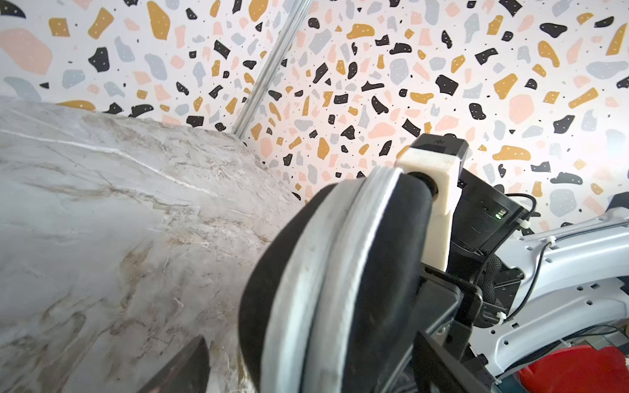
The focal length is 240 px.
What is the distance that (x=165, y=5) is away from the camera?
0.471m

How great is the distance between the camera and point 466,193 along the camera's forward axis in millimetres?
209

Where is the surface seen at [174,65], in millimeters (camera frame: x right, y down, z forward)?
(-317, -276, 554)

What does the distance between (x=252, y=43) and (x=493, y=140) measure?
0.678 m

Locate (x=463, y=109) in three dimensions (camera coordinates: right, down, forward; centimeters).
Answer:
(38.3, -20.6, 62.7)

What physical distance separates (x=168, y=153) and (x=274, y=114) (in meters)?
0.385

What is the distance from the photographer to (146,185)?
15.63 inches

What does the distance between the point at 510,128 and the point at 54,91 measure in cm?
95.1

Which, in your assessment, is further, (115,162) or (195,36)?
(195,36)

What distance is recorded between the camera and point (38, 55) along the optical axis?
38.3cm

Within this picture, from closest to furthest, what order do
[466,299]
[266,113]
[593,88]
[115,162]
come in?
[466,299], [115,162], [593,88], [266,113]

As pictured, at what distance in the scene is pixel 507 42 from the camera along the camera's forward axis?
58.2 centimetres

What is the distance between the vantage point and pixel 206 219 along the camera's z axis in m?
0.426

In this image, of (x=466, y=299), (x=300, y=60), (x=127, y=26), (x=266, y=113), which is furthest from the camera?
(x=266, y=113)

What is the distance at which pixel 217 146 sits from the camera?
66.5 centimetres

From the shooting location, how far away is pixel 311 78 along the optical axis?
0.745 m

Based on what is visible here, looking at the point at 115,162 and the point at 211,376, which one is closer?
the point at 211,376

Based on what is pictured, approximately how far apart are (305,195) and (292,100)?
28.7 centimetres

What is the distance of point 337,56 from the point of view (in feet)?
2.339

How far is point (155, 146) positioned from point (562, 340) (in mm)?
736

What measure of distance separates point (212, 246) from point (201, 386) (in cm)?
33.3

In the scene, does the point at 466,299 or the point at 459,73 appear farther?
the point at 459,73

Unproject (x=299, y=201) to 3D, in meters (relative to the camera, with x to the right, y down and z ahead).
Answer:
(-0.048, 0.016, 0.735)
